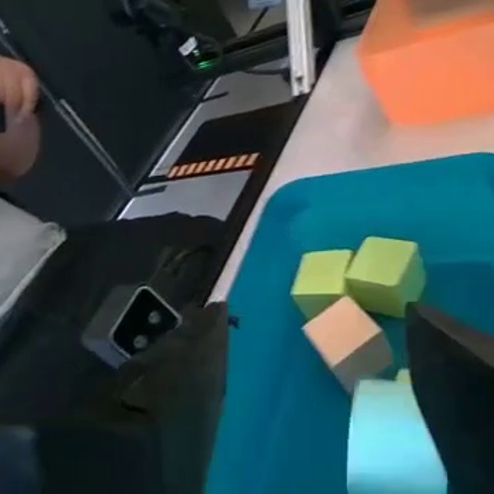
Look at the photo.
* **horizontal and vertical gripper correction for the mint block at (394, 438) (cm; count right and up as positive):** [+3, -6]
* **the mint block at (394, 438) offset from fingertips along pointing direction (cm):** 2
